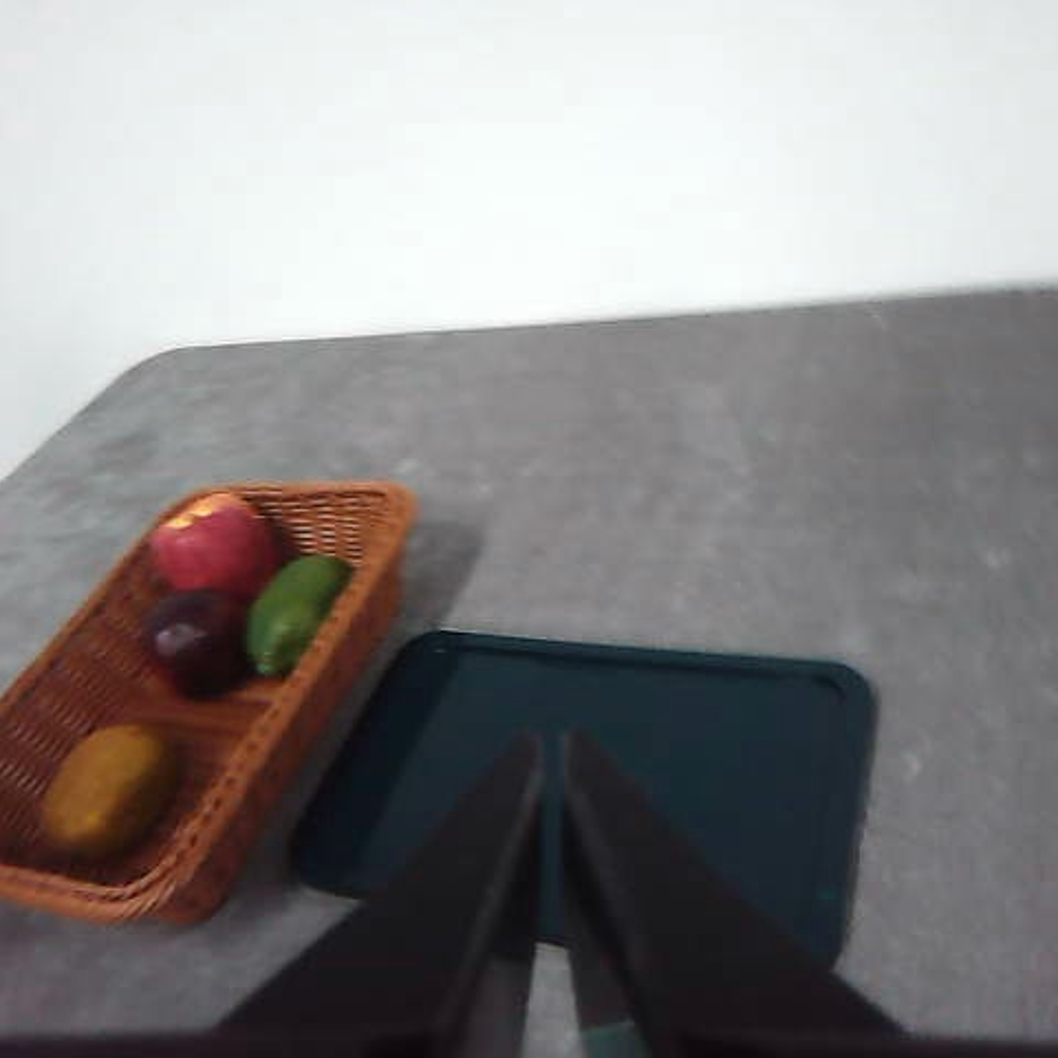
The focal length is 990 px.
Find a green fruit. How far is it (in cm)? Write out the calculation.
Position in the image: (292, 607)
Opposite edges: (255, 667), (322, 555)
Size in pixels = sqrt((322 - 255)**2 + (667 - 555)**2) = 131 px
True size ~ 7.3 cm
Distance = focal length * true size / size in pixels = 990 * 7.3 / 131 = 55.2 cm
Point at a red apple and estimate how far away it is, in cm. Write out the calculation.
Position in the image: (217, 545)
Opposite edges: (170, 586), (263, 522)
Size in pixels = sqrt((263 - 170)**2 + (586 - 522)**2) = 113 px
True size ~ 6.7 cm
Distance = focal length * true size / size in pixels = 990 * 6.7 / 113 = 58.7 cm
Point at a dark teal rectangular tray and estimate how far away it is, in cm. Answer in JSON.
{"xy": [746, 750], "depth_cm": 47.0}
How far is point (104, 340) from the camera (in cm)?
106.3
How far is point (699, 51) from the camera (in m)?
0.683
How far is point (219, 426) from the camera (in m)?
0.880
